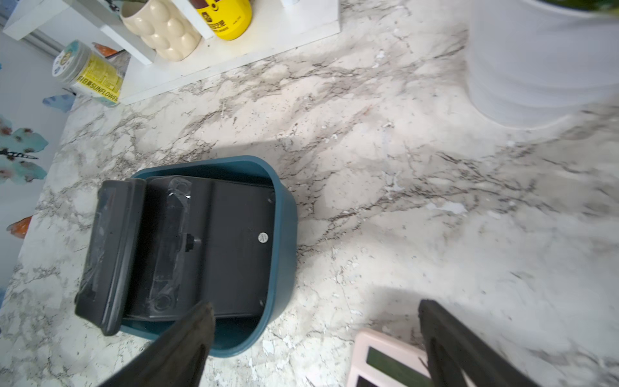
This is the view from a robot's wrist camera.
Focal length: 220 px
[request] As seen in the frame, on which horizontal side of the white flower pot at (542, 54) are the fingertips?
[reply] Left
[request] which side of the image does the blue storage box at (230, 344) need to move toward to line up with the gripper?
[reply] Right
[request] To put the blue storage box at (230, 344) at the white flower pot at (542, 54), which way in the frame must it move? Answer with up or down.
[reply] Up
